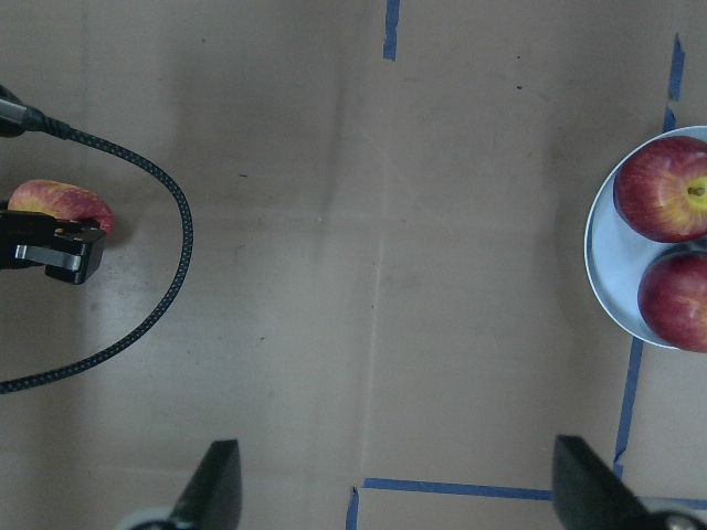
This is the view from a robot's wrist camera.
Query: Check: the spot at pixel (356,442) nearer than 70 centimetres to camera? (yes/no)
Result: yes
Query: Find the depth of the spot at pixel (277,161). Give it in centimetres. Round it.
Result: 43 centimetres
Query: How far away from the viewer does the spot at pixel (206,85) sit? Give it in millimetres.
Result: 421 millimetres
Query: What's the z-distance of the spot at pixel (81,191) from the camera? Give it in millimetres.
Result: 385 millimetres
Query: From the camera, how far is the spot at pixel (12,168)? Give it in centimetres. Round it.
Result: 43 centimetres
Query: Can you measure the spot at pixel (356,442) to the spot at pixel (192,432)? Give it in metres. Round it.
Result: 0.15 metres
